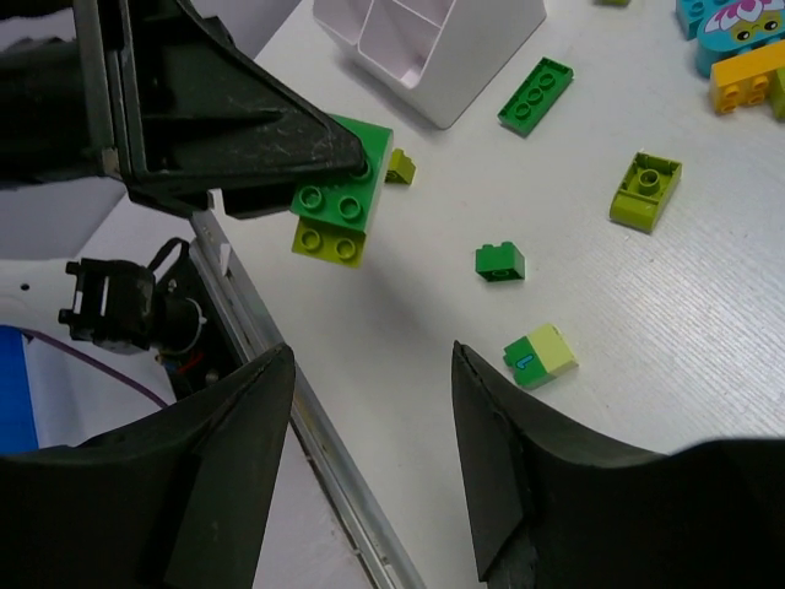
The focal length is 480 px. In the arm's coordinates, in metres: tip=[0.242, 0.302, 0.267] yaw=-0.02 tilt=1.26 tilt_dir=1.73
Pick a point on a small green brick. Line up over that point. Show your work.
Small green brick: at (497, 263)
Going straight down, the gripper lands at: (545, 419)
Offset right in the picture ≈ -0.019 m
Offset up in the picture ≈ 0.117 m
Picture right, in the arm's axes = (cos(yaw), sin(yaw)) = (cos(-0.02), sin(-0.02)) = (1.000, -0.020)
Picture up, in the arm's axes = (-sin(yaw), cos(yaw)) = (0.020, 1.000)
Move = offset right * picture right + offset up * picture up = -0.019 * (1.000, -0.020) + 0.117 * (0.020, 1.000) = (-0.017, 0.117) m
New position = tip + move = (0.242, 0.302) + (-0.017, 0.117) = (0.225, 0.419) m
Length of the move = sqrt((-0.017)^2 + 0.117^2) = 0.118 m
Lined up to begin with (within 0.02 m)? 0.118 >= 0.02, so no
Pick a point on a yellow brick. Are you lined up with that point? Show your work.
Yellow brick: at (742, 76)
Going straight down, the gripper lands at: (545, 419)
Offset right in the picture ≈ 0.159 m
Offset up in the picture ≈ 0.215 m
Picture right, in the arm's axes = (cos(yaw), sin(yaw)) = (cos(-0.02), sin(-0.02)) = (1.000, -0.020)
Picture up, in the arm's axes = (-sin(yaw), cos(yaw)) = (0.020, 1.000)
Move = offset right * picture right + offset up * picture up = 0.159 * (1.000, -0.020) + 0.215 * (0.020, 1.000) = (0.163, 0.212) m
New position = tip + move = (0.242, 0.302) + (0.163, 0.212) = (0.405, 0.514) m
Length of the move = sqrt(0.163^2 + 0.212^2) = 0.267 m
Lined up (within 0.02 m)? 0.267 >= 0.02, so no
